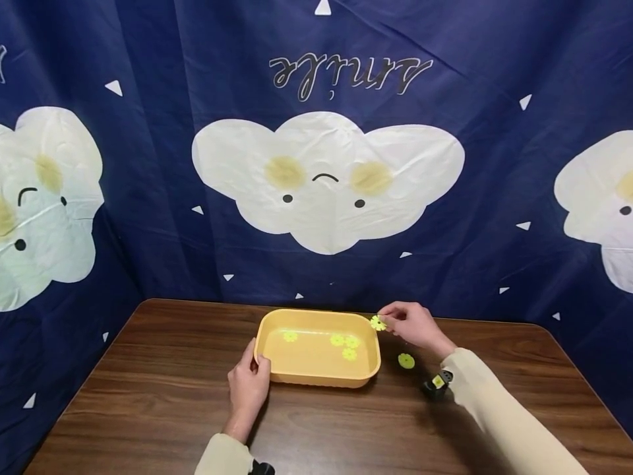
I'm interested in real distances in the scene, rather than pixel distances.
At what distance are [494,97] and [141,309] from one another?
86.2 cm

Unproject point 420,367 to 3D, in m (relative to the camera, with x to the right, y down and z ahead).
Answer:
(0.221, 0.306, 0.675)

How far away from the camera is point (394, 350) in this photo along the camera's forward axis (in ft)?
2.317

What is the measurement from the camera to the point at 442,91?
0.451 meters

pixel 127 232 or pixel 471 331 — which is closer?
pixel 127 232

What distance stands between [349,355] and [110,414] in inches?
18.25

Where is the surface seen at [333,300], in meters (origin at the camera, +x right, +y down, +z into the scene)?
(0.042, 0.172, 0.768)

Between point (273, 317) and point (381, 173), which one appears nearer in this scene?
point (381, 173)

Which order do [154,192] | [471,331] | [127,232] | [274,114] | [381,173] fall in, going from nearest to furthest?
1. [274,114]
2. [381,173]
3. [154,192]
4. [127,232]
5. [471,331]

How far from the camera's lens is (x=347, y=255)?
2.153 ft

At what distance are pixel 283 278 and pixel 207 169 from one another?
319 millimetres

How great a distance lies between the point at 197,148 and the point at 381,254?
0.423m

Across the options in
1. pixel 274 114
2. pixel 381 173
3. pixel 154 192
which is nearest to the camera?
pixel 274 114

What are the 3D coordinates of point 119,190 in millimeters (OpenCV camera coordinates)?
(-389, -102, 592)

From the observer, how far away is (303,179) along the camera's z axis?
1.802 ft

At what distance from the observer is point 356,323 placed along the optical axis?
0.756 meters

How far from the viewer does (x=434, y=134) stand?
487mm

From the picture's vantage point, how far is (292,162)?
1.746ft

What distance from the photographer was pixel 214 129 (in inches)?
19.63

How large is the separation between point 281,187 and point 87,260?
0.403m

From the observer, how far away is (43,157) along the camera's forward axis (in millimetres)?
493

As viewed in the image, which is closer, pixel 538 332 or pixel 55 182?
pixel 55 182

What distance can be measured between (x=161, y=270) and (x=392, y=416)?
0.592 m
